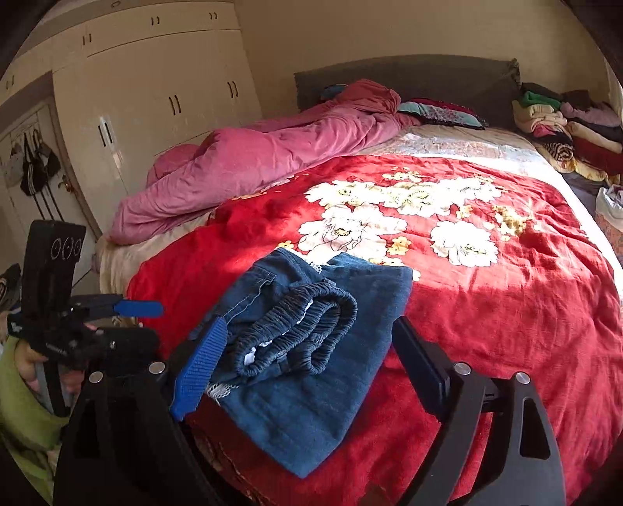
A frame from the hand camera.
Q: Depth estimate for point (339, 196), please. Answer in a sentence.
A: The depth of point (339, 196) is 464mm.
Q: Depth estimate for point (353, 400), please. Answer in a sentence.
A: The depth of point (353, 400) is 170mm.
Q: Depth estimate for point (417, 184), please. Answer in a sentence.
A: The depth of point (417, 184) is 468mm.
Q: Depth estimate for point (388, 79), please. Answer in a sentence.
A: The depth of point (388, 79) is 1552mm.
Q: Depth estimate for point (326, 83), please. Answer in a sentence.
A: The depth of point (326, 83) is 1874mm.
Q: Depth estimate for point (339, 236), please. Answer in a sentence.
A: The depth of point (339, 236) is 367mm.
